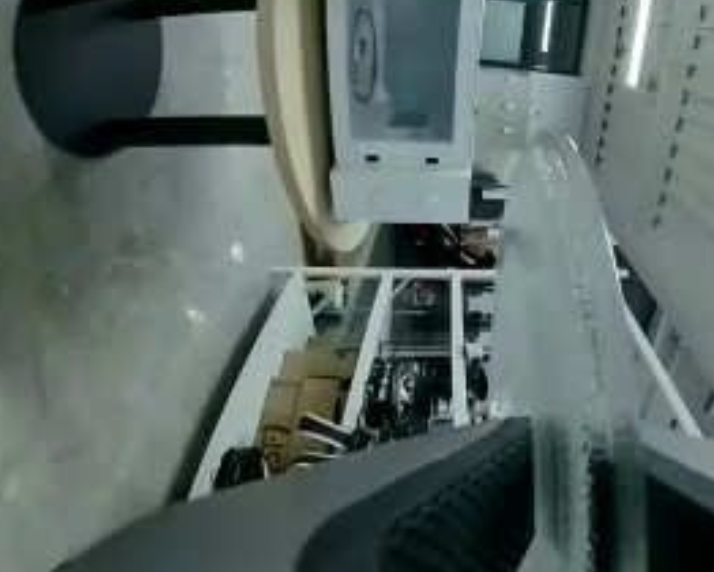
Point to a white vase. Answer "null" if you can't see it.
null

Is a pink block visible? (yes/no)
No.

